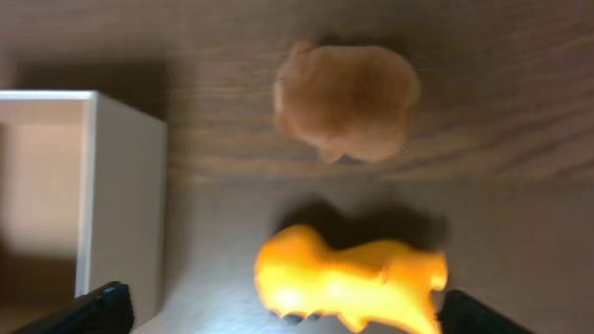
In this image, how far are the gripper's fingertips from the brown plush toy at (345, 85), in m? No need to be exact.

0.18 metres

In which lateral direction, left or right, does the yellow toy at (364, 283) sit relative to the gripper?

right

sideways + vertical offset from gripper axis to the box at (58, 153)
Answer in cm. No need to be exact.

left by 23 centimetres, then down by 4 centimetres

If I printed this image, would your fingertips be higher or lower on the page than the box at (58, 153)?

lower

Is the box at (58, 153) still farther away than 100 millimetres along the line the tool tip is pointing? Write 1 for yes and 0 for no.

1

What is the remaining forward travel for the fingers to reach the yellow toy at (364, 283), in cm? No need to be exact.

11 centimetres

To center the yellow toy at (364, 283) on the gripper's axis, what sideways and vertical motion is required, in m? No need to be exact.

right by 0.06 metres, then down by 0.09 metres

